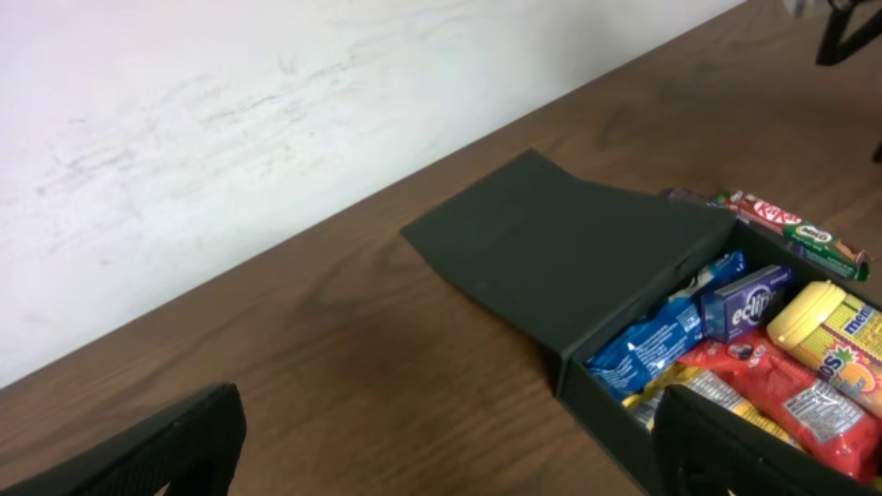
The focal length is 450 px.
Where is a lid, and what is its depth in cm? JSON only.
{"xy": [819, 298], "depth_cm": 31.2}
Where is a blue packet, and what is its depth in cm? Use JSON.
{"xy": [631, 360], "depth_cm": 33.8}
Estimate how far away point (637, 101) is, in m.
0.604
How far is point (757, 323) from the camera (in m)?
0.341
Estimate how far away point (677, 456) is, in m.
0.086
